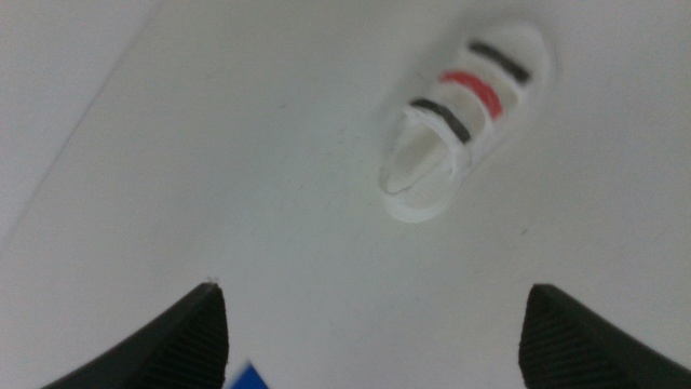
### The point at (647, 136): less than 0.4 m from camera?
yes

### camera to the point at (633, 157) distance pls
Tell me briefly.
Roughly 0.251 m.

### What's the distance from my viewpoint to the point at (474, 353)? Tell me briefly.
Maybe 0.285 m.

